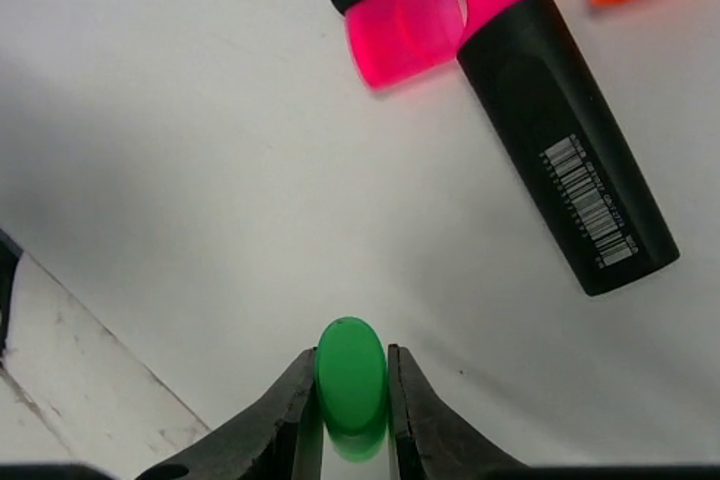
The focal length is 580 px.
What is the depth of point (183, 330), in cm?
25.3
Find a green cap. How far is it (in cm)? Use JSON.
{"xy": [350, 354], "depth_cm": 12.2}
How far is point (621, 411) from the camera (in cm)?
15.3
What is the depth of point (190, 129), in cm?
23.3
